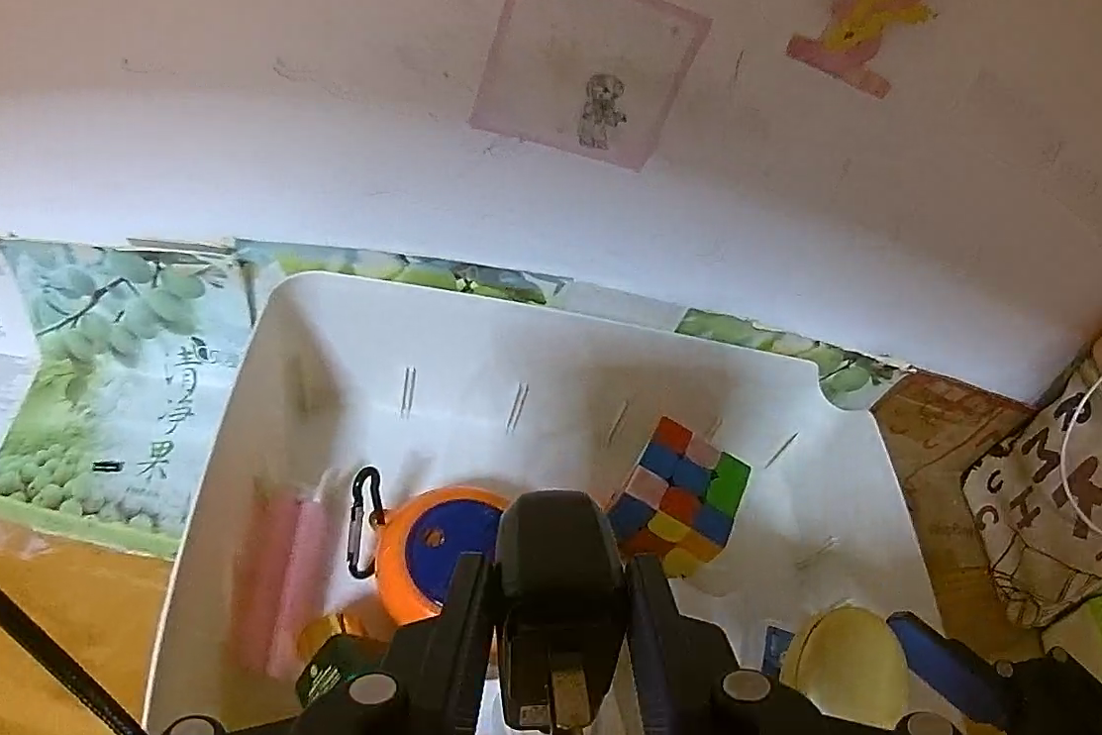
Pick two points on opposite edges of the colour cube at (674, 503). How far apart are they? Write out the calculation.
Real size ≈ 5.5 cm
Opposite edges: (628, 476), (729, 536)
Size in the image = √((729 − 628)² + (536 − 476)²) = 117 px
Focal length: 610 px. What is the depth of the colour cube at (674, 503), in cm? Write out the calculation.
Distance from the camera = focal length × real size ÷ size in the image = 610 × 5.5 ÷ 117 = 28.7 cm
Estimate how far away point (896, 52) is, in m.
0.181
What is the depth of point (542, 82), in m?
0.199
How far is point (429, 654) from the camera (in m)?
0.089
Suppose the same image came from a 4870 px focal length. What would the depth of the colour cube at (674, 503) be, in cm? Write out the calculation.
Distance from the camera = focal length × real size ÷ size in the image = 4870 × 5.5 ÷ 117 = 228.9 cm
